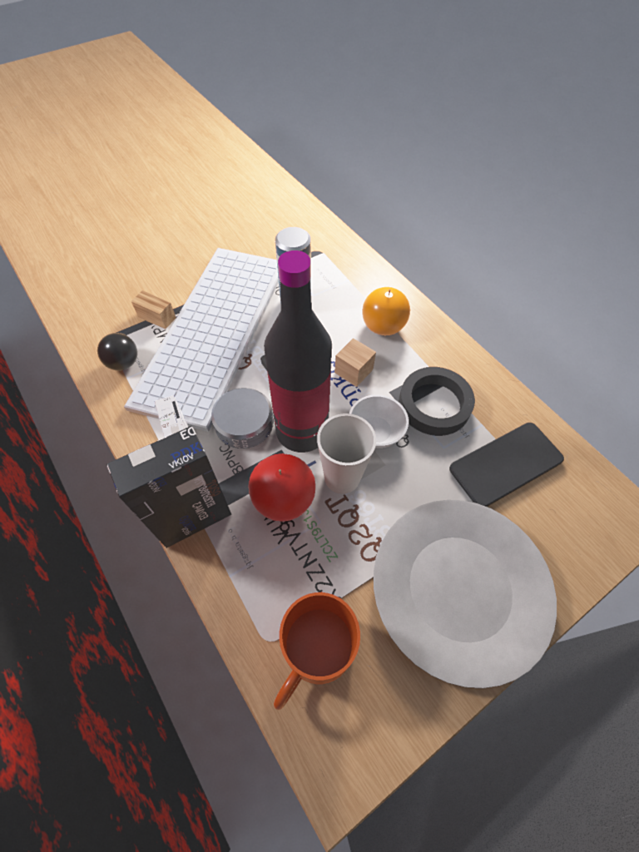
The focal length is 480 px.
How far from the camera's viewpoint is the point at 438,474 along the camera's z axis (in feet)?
2.152

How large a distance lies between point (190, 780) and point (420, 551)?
90.7 centimetres

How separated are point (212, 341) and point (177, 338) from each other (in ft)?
0.184

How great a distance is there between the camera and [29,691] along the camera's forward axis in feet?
2.158

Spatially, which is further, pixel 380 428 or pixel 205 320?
pixel 205 320

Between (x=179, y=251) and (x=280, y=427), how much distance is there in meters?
0.462

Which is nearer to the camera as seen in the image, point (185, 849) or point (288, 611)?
point (288, 611)

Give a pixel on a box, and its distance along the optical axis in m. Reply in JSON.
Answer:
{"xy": [170, 487], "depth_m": 0.490}

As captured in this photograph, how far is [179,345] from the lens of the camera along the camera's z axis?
74.6 centimetres

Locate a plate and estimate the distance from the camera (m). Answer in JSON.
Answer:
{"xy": [464, 593], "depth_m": 0.572}

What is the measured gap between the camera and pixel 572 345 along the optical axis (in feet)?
6.028

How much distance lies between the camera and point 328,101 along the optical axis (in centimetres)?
274.8

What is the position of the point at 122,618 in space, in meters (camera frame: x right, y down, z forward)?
(-0.538, 0.527, 1.308)

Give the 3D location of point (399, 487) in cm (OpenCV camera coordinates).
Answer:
(10.8, 8.3, 64.6)

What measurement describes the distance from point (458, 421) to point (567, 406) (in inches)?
48.48

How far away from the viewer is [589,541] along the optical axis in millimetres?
613

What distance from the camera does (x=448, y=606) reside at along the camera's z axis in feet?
1.852

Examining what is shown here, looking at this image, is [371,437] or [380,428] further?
[380,428]

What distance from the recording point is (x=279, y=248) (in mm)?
698
